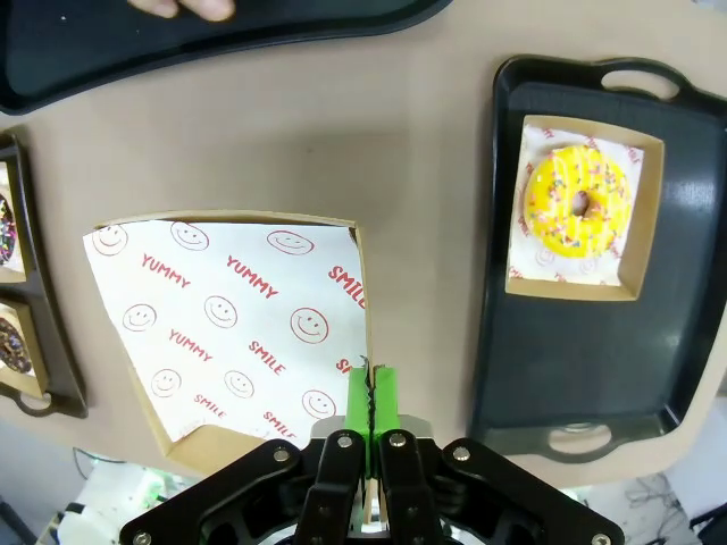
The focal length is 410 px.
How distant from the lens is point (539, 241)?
33.4cm

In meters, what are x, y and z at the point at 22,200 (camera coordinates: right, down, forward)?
(-0.389, -0.092, 0.339)

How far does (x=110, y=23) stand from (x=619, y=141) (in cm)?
47.3

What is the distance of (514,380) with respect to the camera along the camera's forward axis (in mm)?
393

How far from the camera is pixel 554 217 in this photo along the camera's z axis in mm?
293

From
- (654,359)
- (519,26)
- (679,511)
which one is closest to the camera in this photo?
(519,26)

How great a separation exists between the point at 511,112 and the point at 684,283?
25.8cm

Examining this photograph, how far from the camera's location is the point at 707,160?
29.5cm

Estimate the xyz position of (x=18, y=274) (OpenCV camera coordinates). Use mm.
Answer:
(-418, -9, 365)

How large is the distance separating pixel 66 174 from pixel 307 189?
0.270 m

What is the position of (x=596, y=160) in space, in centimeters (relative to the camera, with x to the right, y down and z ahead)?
(17.6, -9.4, 27.6)

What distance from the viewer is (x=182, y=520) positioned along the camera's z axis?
0.072 metres

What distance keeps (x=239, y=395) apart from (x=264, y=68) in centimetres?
26.0

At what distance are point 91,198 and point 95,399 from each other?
280mm

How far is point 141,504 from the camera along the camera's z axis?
2.084 ft

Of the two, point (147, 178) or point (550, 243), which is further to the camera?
point (147, 178)

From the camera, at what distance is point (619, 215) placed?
11.28 inches

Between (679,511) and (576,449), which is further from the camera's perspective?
(679,511)

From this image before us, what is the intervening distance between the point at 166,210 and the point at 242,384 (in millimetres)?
250

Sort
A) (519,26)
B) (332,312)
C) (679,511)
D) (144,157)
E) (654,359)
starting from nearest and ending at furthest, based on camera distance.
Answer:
(332,312)
(519,26)
(144,157)
(654,359)
(679,511)

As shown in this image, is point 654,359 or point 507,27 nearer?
point 507,27

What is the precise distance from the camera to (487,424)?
1.357 ft

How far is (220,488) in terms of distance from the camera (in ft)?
0.274
